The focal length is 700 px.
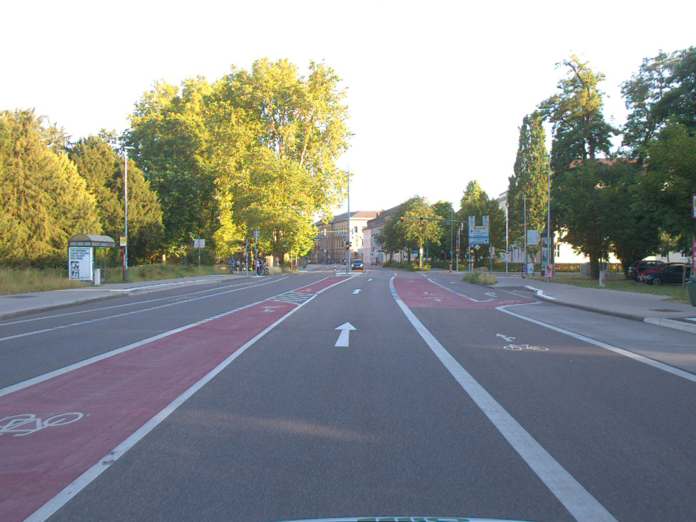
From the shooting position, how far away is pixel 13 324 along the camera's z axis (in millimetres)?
18991

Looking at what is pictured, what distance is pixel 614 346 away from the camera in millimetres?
12402

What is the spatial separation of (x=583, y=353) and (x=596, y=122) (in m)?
47.8

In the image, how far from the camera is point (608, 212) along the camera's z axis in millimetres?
47384

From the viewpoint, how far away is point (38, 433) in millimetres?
6140

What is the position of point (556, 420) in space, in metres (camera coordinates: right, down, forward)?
(1.98, 1.45, 6.61)

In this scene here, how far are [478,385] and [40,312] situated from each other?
19161 millimetres

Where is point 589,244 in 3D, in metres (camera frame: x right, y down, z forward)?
(16.64, -1.06, 47.78)

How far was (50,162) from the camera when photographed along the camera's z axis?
239 feet

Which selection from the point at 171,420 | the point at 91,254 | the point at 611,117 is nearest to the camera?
the point at 171,420

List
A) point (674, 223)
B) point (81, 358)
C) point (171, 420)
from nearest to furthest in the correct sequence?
1. point (171, 420)
2. point (81, 358)
3. point (674, 223)

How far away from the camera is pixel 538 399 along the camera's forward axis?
24.9ft

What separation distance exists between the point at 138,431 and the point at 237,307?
16.6 metres

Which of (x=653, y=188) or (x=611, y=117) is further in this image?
(x=611, y=117)

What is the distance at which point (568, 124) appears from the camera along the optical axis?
59924mm

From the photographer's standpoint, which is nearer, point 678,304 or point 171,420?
point 171,420

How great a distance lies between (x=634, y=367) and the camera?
9.96m

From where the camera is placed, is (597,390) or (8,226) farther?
(8,226)

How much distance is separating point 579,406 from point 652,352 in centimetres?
479

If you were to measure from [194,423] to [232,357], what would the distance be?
4024 mm

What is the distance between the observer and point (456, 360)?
1055cm

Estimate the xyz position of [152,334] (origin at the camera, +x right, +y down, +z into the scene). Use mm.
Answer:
(-4032, 1448, 14664)

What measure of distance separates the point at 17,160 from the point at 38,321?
187ft
